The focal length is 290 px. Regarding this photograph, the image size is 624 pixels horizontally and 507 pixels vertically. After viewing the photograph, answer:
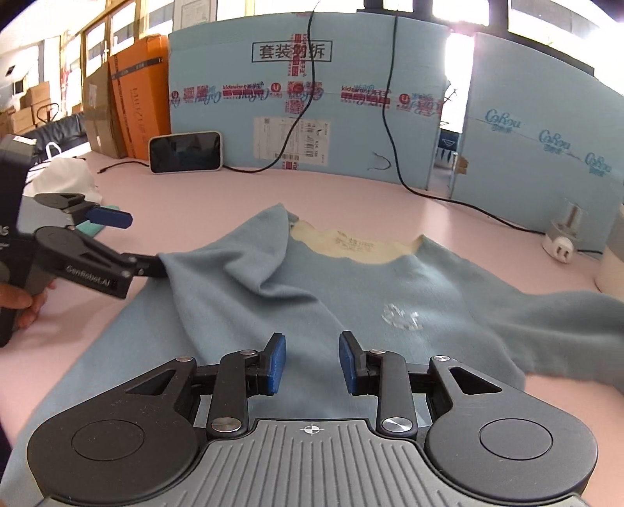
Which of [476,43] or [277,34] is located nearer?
[476,43]

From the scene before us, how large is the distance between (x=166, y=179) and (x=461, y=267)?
0.467 metres

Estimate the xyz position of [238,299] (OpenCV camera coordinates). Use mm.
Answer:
(-54, 21, 203)

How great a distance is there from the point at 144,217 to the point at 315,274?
0.249 metres

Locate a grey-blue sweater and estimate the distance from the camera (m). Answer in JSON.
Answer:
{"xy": [390, 296], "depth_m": 0.226}

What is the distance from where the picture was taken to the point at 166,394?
0.211ft

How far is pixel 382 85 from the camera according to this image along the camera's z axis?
1.176 ft

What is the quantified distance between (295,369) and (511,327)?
0.549 feet

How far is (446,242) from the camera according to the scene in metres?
0.311

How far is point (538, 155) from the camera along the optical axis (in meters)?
0.308

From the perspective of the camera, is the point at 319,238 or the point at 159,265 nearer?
the point at 159,265

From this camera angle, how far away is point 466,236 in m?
0.328

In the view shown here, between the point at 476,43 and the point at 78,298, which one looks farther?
the point at 476,43

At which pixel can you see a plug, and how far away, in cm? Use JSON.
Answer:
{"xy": [562, 246], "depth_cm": 27.9}

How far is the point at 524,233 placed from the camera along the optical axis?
1.167 feet

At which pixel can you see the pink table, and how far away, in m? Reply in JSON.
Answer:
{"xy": [164, 195], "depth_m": 0.388}

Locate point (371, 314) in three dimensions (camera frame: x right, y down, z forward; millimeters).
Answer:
(43, 33, 211)

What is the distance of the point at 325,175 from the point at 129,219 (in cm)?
30.4

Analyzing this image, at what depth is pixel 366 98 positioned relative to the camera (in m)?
0.376

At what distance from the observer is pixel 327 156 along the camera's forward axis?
17.53 inches
